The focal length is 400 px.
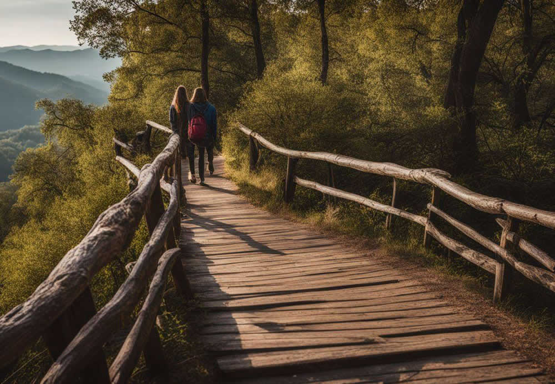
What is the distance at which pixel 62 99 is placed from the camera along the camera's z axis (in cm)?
2855

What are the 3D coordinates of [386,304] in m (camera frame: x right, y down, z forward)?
(1.03, 1.07, 3.78)

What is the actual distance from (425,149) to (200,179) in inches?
298

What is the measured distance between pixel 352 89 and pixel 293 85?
20.4 ft

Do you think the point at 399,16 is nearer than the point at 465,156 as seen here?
No

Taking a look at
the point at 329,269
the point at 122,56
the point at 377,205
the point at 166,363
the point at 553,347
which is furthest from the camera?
the point at 122,56

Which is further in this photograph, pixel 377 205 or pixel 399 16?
pixel 399 16

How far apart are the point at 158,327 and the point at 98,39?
22.2 metres

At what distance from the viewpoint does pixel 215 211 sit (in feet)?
25.7

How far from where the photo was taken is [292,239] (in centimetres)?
609

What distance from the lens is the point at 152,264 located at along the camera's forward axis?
2.55 meters

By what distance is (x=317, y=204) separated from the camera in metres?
9.02

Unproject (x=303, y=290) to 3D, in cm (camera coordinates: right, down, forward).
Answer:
(27, 101, 411)

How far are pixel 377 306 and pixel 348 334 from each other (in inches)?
26.2

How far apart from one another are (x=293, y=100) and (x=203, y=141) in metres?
5.07

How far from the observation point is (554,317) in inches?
198

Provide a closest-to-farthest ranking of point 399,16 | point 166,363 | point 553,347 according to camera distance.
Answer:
1. point 166,363
2. point 553,347
3. point 399,16

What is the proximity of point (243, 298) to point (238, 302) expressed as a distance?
93 mm

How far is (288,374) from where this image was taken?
9.00ft

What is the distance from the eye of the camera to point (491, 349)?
311 cm

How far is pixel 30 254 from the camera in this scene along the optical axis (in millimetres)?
8266

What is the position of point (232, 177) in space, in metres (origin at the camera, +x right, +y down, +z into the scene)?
(-1.30, -0.42, 11.51)

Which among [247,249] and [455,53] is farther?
[455,53]
